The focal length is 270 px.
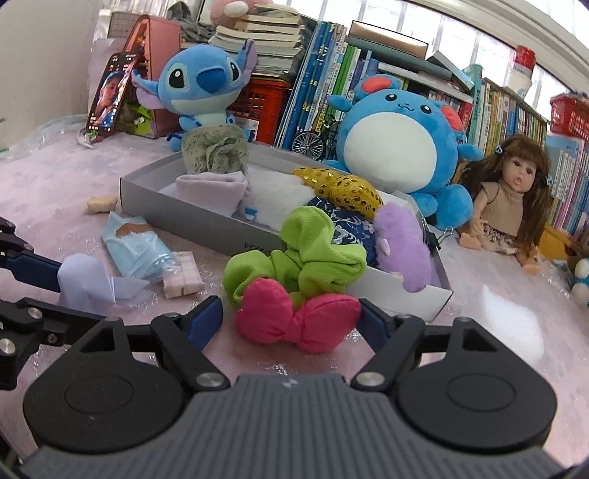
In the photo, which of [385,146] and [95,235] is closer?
[95,235]

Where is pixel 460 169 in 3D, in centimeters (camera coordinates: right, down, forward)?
(31.8, -12.3, 43.5)

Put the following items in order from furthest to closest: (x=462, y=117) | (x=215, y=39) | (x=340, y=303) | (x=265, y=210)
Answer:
(x=215, y=39)
(x=462, y=117)
(x=265, y=210)
(x=340, y=303)

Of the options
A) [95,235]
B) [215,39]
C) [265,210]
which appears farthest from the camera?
[215,39]

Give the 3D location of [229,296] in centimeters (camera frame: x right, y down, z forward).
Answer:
(-3.8, 3.8, 16.3)

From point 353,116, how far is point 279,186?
232 millimetres

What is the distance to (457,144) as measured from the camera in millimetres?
357

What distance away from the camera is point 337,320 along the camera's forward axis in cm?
12.8

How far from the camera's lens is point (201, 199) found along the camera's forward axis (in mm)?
226

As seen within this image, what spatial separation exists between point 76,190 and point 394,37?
58.7 centimetres

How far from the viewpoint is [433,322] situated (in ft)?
0.658

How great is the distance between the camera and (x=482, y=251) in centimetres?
37.8

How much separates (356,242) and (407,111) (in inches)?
10.60

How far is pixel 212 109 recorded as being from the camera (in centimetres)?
40.2

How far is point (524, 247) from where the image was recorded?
37.0cm

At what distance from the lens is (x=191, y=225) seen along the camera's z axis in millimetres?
208

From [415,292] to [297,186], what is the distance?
0.152 meters

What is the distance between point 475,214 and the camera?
1.215ft

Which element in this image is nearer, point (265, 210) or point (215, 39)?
point (265, 210)

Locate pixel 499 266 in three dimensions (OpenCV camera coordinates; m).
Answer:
(0.331, 0.050, 0.342)

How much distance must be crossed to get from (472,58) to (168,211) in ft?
2.856

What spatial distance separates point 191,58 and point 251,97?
182mm

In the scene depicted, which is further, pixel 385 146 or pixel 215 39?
pixel 215 39
